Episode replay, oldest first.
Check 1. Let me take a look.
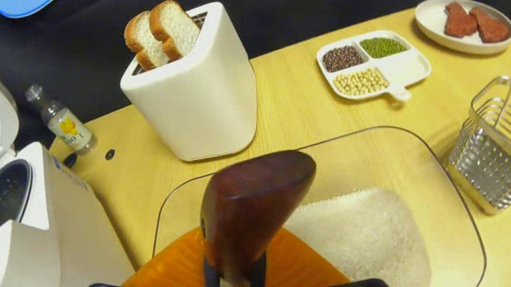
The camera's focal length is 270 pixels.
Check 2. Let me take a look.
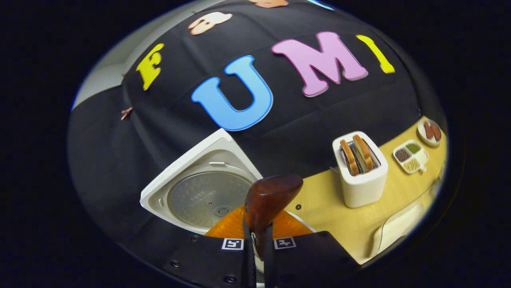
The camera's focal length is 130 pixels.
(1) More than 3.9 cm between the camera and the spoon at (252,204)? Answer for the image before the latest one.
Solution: yes
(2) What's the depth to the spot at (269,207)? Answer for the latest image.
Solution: 7.2 cm
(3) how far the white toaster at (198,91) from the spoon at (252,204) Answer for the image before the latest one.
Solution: 21.1 cm
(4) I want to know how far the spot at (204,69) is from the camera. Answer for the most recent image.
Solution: 37.3 cm
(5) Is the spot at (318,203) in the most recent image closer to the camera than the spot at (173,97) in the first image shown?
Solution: no
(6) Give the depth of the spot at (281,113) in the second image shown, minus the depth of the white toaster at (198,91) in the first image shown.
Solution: 17.6 cm
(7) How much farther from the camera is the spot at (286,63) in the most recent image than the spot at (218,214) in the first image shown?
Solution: 26.5 cm
